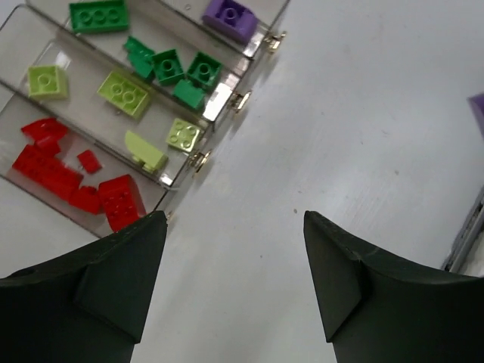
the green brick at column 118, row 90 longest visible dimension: 2.1 in.
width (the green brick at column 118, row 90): 1.3 in.
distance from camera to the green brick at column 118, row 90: 13.4 in.
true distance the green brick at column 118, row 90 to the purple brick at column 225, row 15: 6.0 in.
